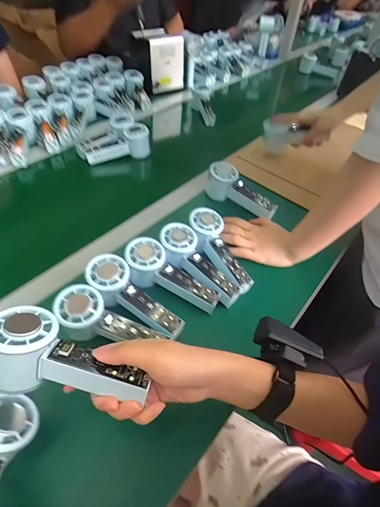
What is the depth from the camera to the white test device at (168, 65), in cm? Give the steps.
Opposite edges: (165, 35), (169, 92)
Physical size across the line of sight ≈ 17.7 cm
Size in pixels = √((169 − 165)² + (92 − 35)²) = 57 px
Focal length ≈ 290 px
Distance = focal length × physical size ÷ size in pixels = 290 × 17.7 ÷ 57 = 90.1 cm
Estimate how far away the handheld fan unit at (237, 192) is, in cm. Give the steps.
Opposite edges: (207, 180), (277, 206)
Physical size across the line of sight ≈ 15.1 cm
Size in pixels = √((277 − 207)² + (206 − 180)²) = 75 px
Distance = focal length × physical size ÷ size in pixels = 290 × 15.1 ÷ 75 = 58.4 cm
